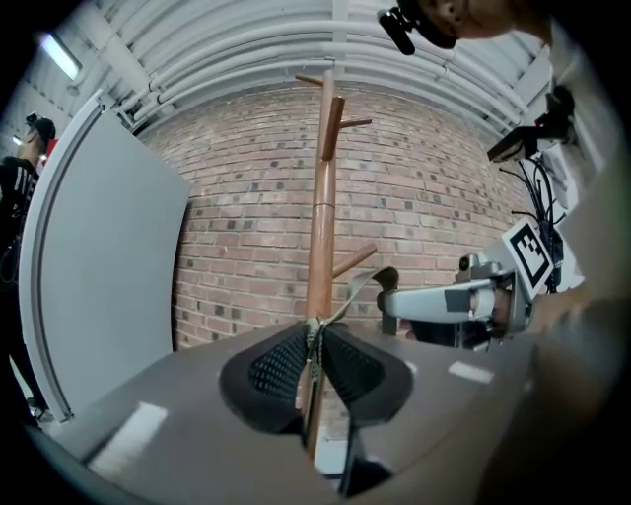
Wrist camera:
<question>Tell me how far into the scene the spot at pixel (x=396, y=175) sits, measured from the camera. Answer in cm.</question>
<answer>56.7 centimetres.</answer>
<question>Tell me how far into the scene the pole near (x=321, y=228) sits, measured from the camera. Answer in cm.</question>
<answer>18.7 centimetres.</answer>
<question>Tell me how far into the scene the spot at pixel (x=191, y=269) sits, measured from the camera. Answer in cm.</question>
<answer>54.1 centimetres.</answer>
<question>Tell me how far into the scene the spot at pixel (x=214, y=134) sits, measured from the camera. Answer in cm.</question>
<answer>67.1 centimetres.</answer>
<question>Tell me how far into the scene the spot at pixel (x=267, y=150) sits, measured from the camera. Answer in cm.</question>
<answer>61.6 centimetres.</answer>
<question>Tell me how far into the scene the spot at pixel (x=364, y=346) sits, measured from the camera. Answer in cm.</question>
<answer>6.9 centimetres.</answer>
